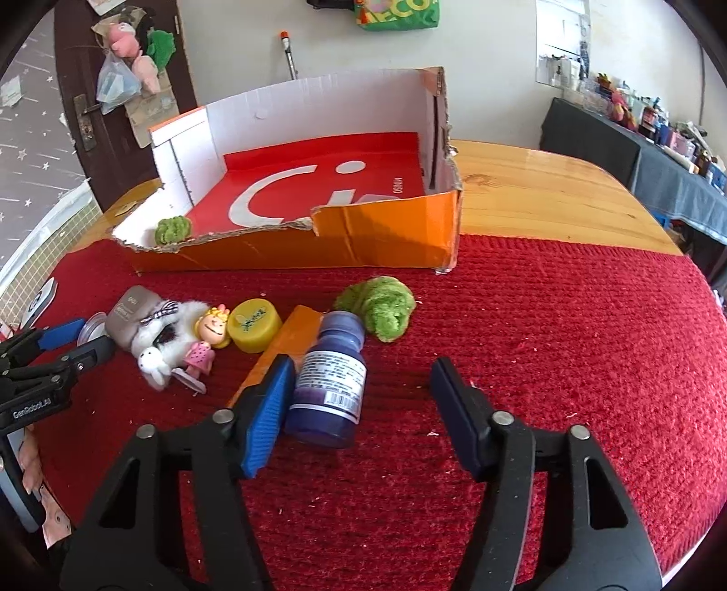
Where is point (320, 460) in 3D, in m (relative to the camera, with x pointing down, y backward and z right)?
(0.067, -0.103, -0.018)

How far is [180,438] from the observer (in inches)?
2.64

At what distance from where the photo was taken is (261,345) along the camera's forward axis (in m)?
0.14

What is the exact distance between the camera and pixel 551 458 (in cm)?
6.1

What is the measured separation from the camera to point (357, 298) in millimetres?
145

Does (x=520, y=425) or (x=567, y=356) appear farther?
(x=567, y=356)

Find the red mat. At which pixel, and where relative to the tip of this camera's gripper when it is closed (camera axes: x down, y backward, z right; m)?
(545, 363), offset (-0.004, 0.008, 0.095)

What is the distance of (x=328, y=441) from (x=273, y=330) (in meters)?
0.07

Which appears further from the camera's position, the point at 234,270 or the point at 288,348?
the point at 234,270

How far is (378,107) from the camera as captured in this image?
0.26 metres

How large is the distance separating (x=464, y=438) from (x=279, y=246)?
14.3cm

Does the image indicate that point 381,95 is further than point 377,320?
Yes

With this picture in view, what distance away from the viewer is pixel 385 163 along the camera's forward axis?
285 mm

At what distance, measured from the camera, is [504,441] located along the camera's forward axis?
66 mm

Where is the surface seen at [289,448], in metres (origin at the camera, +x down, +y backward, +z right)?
(0.064, -0.107, -0.032)

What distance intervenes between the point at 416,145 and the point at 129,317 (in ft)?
1.11

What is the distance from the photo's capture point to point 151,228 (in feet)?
0.75

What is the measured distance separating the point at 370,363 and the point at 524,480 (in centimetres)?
9.2

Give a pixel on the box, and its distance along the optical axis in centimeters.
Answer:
(363, 237), 15.4 centimeters
